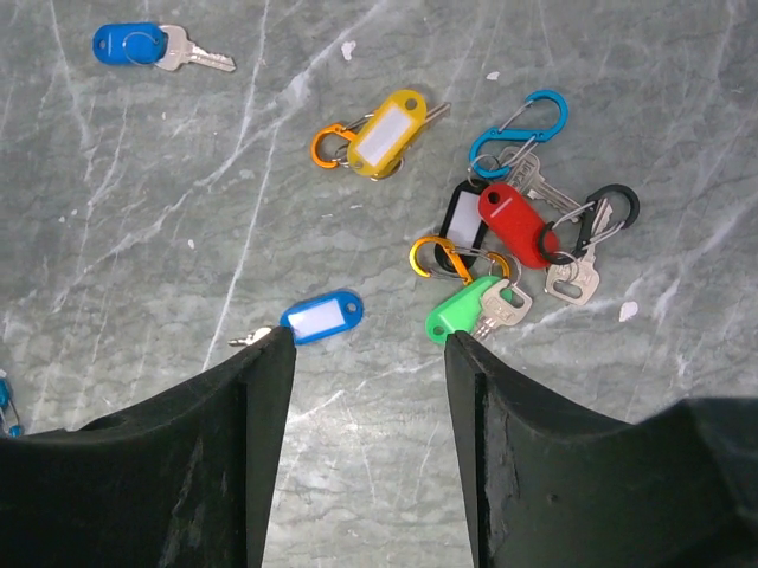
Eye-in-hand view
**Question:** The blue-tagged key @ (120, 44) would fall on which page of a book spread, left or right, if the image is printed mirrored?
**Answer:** right

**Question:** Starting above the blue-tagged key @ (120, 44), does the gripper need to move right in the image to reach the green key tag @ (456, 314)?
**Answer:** yes

